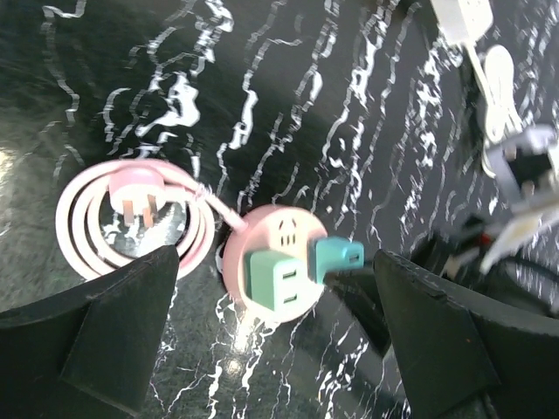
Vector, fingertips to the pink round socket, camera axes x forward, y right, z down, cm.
[13.5, -0.6, -1.1]
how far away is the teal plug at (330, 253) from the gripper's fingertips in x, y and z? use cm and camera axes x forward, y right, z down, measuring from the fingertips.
[13.4, 4.3, 1.5]
